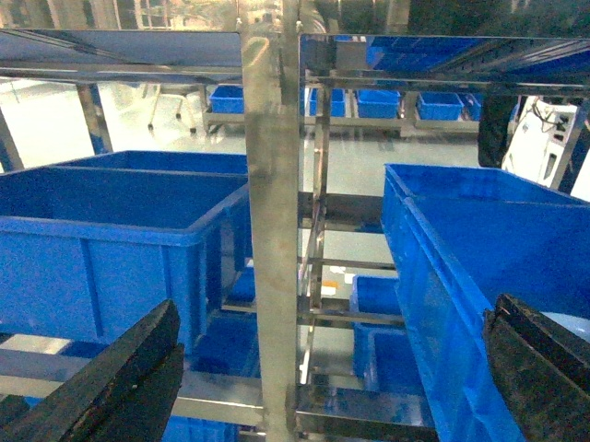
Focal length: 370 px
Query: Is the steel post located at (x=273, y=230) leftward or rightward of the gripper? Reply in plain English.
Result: Compared with the jaws, the steel post located at (x=273, y=230) is off to the left.
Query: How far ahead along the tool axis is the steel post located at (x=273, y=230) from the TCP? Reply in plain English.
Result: The axial distance from the jaws to the steel post located at (x=273, y=230) is 17.7 cm.
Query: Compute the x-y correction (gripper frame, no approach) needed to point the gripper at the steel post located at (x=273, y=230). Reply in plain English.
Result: The sideways and vertical offset from the gripper's axis to the steel post located at (x=273, y=230) is 3.2 cm to the left and 7.9 cm down.
